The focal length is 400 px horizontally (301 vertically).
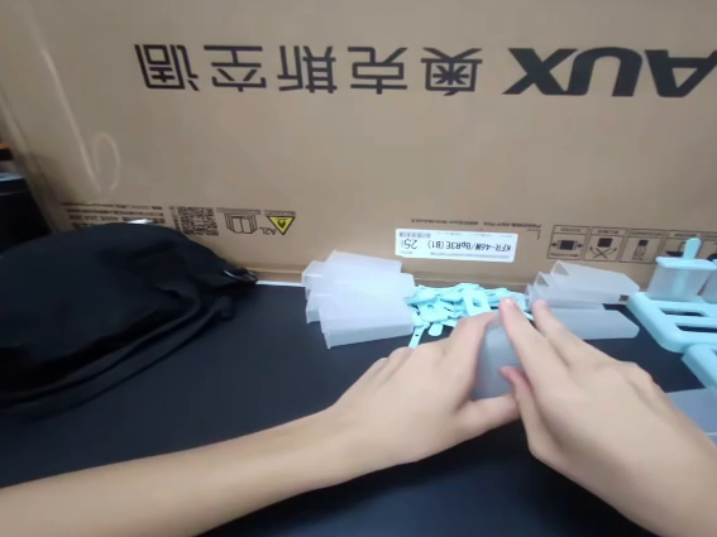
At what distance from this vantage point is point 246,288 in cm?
51.5

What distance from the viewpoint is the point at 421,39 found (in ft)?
3.35

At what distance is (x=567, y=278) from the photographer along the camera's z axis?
42.7 cm

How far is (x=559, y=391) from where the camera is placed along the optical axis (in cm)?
18.0

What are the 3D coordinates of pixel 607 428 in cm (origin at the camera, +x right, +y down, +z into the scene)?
(11.3, 9.6, 16.5)

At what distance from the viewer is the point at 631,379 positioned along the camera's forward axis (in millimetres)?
179

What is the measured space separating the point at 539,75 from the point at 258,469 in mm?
457

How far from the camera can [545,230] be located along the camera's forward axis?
0.43 m

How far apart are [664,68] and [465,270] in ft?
1.08

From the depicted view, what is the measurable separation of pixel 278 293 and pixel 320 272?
88 mm

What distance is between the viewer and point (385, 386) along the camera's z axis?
9.68 inches

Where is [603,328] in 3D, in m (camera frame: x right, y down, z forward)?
(0.246, 0.079, 0.366)

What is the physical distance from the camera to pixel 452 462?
0.24 meters

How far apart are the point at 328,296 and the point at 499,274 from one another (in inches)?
8.41

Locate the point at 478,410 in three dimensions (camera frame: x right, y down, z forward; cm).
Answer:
(7.3, 11.4, 23.4)

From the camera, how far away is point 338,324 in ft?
1.31
